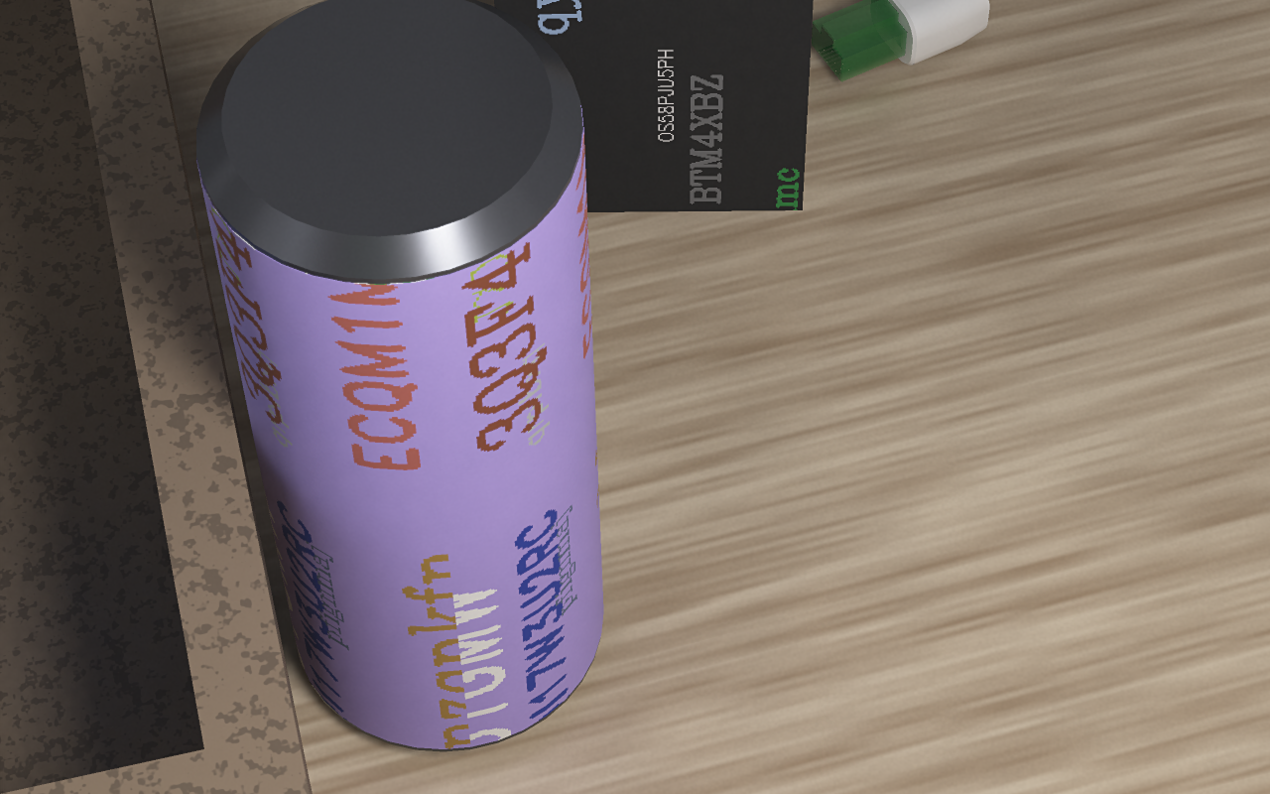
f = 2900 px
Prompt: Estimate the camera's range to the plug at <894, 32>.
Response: approx. 22.4 in

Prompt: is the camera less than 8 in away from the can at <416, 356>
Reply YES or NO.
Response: NO

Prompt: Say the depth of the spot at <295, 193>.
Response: approx. 15.2 in

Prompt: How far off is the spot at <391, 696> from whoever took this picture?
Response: approx. 18.5 in

